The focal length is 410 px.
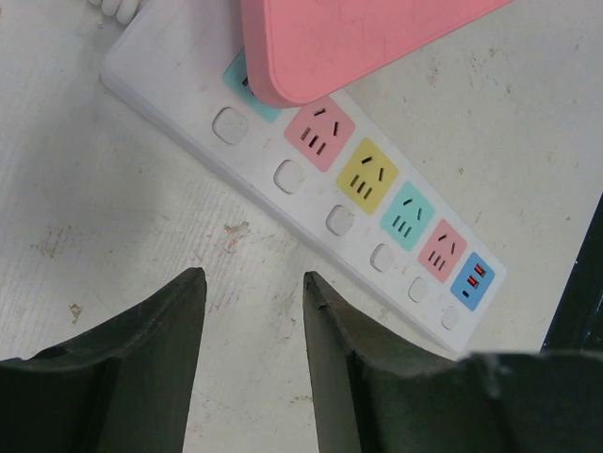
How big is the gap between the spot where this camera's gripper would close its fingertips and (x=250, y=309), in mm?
112

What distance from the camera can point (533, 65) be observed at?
0.345 metres

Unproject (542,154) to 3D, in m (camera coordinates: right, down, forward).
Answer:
(0.207, -0.062, 0.369)

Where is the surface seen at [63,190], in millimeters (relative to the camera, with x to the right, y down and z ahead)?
(-117, -18, 191)

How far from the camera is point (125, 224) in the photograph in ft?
0.684

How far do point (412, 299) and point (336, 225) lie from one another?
8.4cm

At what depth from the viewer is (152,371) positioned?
0.262 ft

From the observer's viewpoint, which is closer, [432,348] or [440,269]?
[440,269]

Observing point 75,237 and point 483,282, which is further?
point 483,282

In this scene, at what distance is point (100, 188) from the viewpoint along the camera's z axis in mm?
199

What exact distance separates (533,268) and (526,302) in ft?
0.107

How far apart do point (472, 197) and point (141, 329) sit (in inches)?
12.02

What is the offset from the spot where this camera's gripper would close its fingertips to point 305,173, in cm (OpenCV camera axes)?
(2.0, -4.8, 7.6)

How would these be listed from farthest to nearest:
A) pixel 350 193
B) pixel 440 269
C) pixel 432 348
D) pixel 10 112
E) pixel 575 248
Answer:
pixel 575 248 → pixel 432 348 → pixel 440 269 → pixel 350 193 → pixel 10 112

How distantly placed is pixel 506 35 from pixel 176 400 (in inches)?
13.67

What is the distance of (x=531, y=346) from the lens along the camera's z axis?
41.3 centimetres

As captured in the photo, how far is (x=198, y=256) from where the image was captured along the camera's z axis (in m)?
0.231

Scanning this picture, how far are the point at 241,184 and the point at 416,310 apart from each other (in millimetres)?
154

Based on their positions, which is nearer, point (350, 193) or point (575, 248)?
point (350, 193)

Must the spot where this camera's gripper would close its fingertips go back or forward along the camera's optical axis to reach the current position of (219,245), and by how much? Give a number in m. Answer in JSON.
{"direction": "forward", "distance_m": 0.088}

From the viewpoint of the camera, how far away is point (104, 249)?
20.5 centimetres

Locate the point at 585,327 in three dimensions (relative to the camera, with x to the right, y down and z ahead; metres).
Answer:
(0.298, 0.107, 0.451)

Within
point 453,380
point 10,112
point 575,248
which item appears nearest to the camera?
point 453,380

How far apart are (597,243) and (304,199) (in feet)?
1.195

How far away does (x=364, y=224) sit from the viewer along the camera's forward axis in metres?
0.249

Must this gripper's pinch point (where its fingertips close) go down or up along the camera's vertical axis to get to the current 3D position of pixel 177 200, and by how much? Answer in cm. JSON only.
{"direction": "up", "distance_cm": 3.3}

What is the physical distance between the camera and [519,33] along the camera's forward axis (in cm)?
33.1
